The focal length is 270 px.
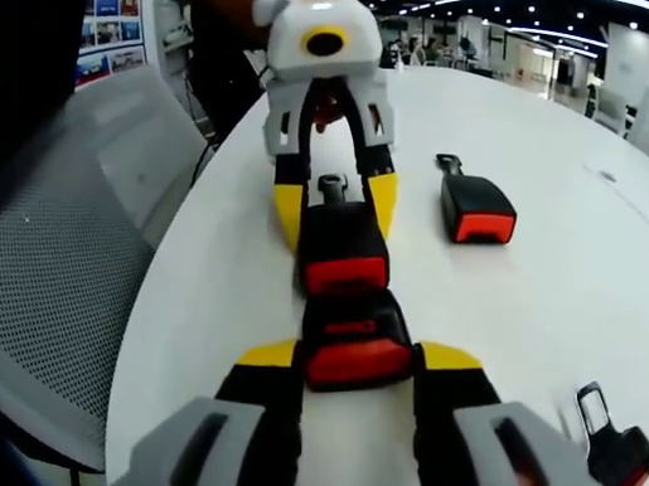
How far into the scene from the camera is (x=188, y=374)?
12.5cm

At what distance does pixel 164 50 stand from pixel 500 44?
5.83 m

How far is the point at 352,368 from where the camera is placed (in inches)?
4.08

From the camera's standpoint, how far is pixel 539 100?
0.67 m

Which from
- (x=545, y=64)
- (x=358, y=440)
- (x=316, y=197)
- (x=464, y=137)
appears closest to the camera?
(x=358, y=440)

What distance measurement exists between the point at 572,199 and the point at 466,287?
0.687 ft

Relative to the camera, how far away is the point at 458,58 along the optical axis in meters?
4.00

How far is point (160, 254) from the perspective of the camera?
0.21 metres

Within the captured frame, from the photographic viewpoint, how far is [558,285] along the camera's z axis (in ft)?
0.43

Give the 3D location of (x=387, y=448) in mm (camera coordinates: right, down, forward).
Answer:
(25, 92, 90)

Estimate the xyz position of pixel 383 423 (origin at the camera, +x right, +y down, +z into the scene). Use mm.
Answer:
(25, 83, 100)

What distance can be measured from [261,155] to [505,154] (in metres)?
0.34

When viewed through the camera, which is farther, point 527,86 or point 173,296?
point 527,86

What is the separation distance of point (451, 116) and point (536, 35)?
19.640 feet

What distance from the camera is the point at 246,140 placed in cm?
40.1

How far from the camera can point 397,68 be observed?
105.6cm

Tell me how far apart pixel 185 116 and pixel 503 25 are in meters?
6.33

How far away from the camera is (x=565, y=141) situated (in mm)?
334

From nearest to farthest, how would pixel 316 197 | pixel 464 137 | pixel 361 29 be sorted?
pixel 361 29
pixel 316 197
pixel 464 137

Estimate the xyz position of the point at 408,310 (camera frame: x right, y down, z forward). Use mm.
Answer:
(48, 39, 145)

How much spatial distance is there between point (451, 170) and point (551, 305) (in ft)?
0.57

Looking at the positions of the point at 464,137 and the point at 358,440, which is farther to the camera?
the point at 464,137
